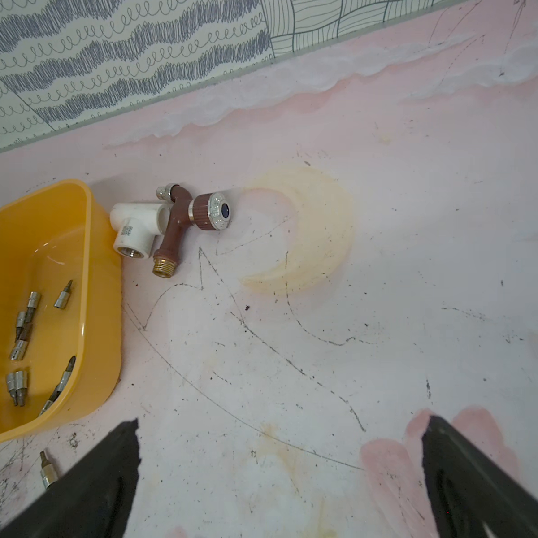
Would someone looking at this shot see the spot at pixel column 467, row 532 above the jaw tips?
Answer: No.
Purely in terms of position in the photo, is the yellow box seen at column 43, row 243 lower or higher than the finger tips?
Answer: In the photo, the yellow box seen at column 43, row 243 appears higher than the finger tips.
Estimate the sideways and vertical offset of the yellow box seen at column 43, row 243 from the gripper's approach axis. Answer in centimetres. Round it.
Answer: Move 31 cm left and 7 cm down.
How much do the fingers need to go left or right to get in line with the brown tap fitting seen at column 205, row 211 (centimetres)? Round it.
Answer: Looks like 8 cm left.
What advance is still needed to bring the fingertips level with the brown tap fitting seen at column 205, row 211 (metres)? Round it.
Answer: Approximately 0.24 m.
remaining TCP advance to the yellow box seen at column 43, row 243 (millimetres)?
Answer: Something like 298 mm.
